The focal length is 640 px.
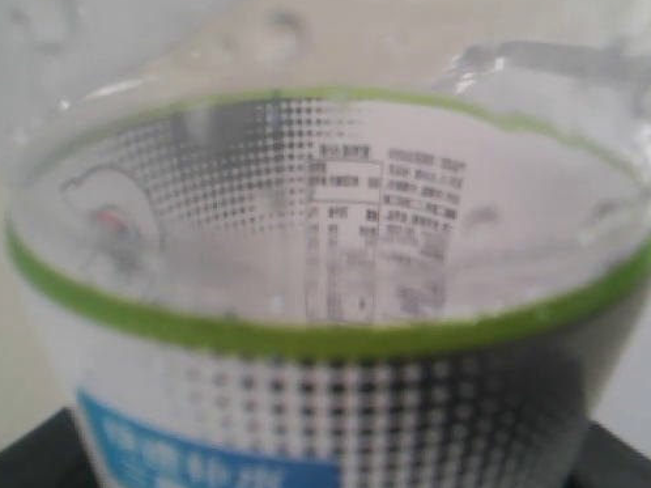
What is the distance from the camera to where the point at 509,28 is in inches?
16.73

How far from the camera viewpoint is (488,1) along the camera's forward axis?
46.1cm

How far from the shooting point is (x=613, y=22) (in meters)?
0.401

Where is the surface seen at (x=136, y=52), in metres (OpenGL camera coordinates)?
(-0.144, 0.146, -0.487)

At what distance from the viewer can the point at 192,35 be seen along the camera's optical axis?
52.2 centimetres

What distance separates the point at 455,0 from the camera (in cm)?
47.5

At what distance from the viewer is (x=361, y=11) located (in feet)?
1.632

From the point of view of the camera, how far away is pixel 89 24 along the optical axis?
44.9 centimetres

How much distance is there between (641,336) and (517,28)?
0.262 m

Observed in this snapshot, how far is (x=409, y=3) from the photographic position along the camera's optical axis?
1.601 ft

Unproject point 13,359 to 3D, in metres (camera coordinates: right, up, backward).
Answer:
(-0.138, -0.051, -0.290)

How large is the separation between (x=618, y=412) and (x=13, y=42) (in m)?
0.402

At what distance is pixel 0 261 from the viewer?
1.148ft

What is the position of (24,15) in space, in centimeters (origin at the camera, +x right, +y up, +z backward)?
(-19.4, 14.7, -41.1)
